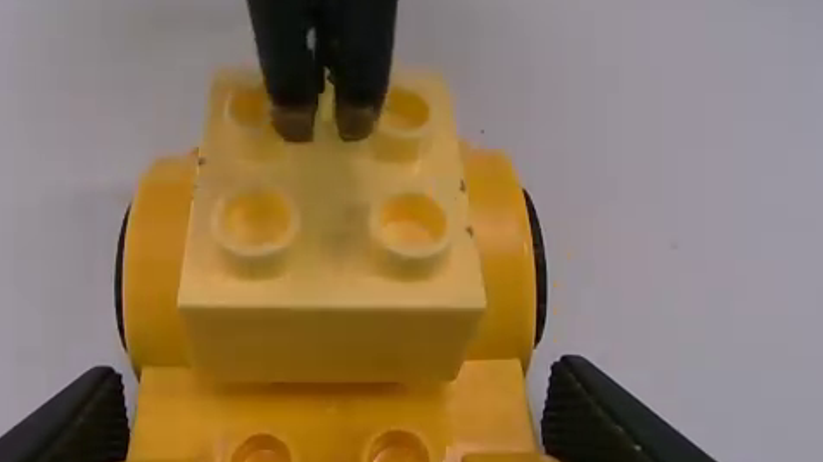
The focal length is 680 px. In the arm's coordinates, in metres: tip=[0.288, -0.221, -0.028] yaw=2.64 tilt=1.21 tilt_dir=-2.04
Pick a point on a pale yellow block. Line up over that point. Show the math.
Pale yellow block: at (331, 270)
Spot straight below the gripper: (336, 400)
Offset right in the image ~ 0.002 m
Offset up in the image ~ 0.001 m
Image right, in the arm's axes = (cos(yaw), sin(yaw)) = (cos(2.64), sin(2.64)) = (-0.877, 0.481)
Image up, in the arm's axes = (-sin(yaw), cos(yaw)) = (-0.481, -0.877)
Move = offset right * image right + offset up * image up = 0.002 * (-0.877, 0.481) + 0.001 * (-0.481, -0.877) = (-0.002, 0.000) m
Goal = tip + move = (0.288, -0.221) + (-0.002, 0.000) = (0.286, -0.221) m
Length of the move = sqrt((-0.002)**2 + 0.000**2) = 0.002 m
Lined up already (within 0.02 m)? 0.002 < 0.02, so yes
